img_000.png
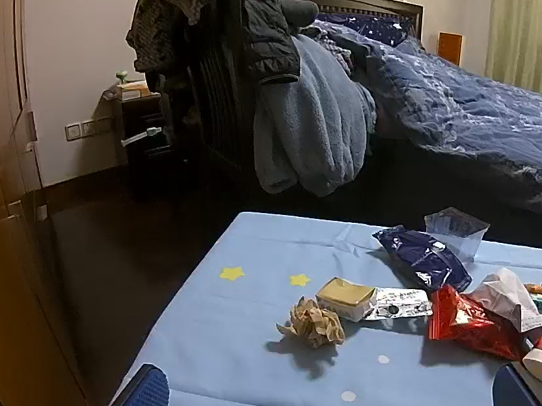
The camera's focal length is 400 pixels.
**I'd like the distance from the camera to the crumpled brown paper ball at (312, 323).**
The crumpled brown paper ball at (312, 323) lies at roughly 0.347 metres from the camera.

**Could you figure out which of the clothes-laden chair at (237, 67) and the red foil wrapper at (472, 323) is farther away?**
Of the clothes-laden chair at (237, 67) and the red foil wrapper at (472, 323), the one sitting further away is the clothes-laden chair.

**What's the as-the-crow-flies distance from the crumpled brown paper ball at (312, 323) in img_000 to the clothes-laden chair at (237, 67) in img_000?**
The crumpled brown paper ball at (312, 323) in img_000 and the clothes-laden chair at (237, 67) in img_000 are 0.623 metres apart.

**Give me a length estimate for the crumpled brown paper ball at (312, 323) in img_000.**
Along its longest axis, the crumpled brown paper ball at (312, 323) in img_000 measures 0.055 metres.

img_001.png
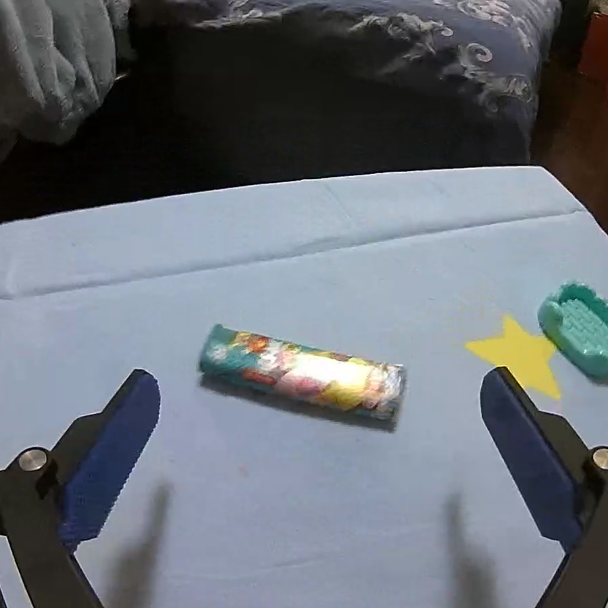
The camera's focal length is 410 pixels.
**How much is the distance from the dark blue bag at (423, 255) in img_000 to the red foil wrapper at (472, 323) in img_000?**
distance from the dark blue bag at (423, 255) in img_000 to the red foil wrapper at (472, 323) in img_000 is roughly 0.129 metres

